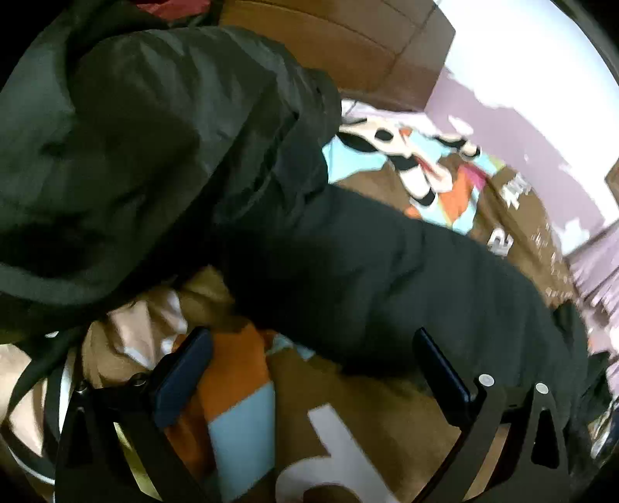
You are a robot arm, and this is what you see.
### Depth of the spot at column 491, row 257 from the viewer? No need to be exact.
approximately 8 inches

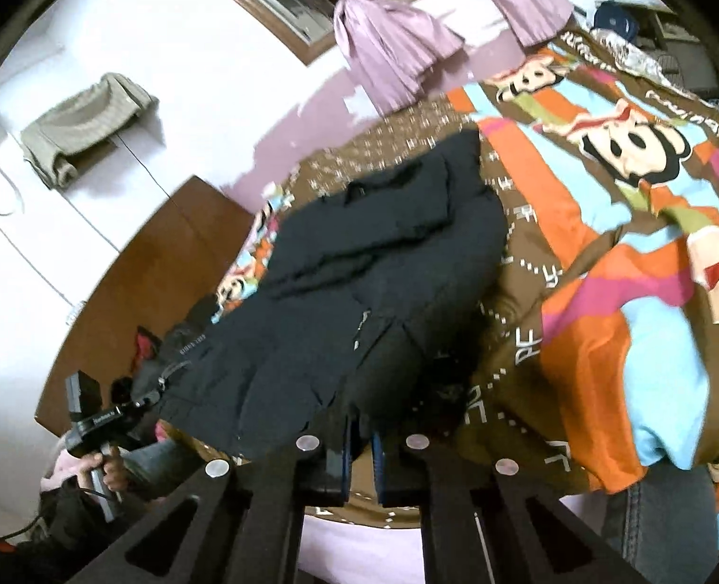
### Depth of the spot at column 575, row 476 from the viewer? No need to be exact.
approximately 4 inches

